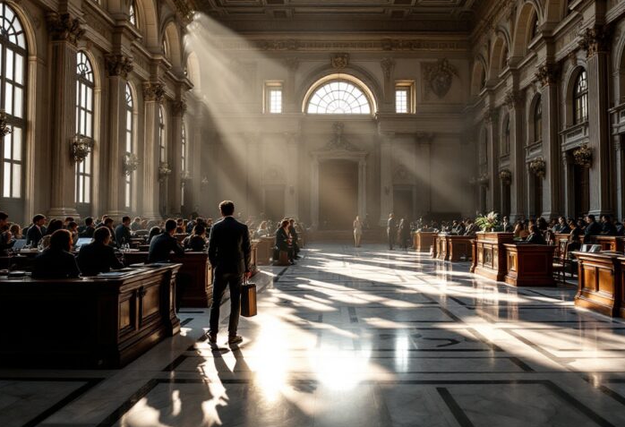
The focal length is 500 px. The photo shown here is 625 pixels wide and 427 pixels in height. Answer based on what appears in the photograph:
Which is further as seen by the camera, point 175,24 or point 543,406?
point 175,24

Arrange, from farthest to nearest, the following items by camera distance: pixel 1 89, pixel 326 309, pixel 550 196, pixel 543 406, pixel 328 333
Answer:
pixel 550 196 > pixel 1 89 > pixel 326 309 > pixel 328 333 > pixel 543 406

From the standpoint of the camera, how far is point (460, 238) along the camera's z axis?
17.2 metres

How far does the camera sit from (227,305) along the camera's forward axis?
28.7 ft

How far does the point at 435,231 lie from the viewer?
888 inches

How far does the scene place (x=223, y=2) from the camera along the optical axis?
2706 centimetres

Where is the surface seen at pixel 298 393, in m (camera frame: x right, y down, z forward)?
(-0.12, 1.52, 4.28)

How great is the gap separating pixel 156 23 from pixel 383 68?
45.5ft

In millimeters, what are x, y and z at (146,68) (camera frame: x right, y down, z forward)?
(-6672, -5833, 20271)

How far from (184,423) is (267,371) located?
1.37 m

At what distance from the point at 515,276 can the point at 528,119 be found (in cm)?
1237

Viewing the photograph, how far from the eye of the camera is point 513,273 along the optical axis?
36.7 ft

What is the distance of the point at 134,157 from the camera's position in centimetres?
1846

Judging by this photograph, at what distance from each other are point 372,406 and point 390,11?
27.4 m

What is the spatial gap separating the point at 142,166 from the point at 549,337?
56.5 feet

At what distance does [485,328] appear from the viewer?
22.1 feet

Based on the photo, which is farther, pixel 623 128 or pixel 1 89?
pixel 623 128

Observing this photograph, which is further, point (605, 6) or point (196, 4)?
point (196, 4)

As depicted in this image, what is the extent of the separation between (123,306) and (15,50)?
398 inches

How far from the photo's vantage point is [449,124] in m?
29.5

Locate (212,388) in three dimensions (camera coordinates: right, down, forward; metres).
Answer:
(-0.87, 1.52, 4.41)

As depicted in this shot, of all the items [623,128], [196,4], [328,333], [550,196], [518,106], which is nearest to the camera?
[328,333]

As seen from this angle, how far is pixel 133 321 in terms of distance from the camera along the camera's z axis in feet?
18.0
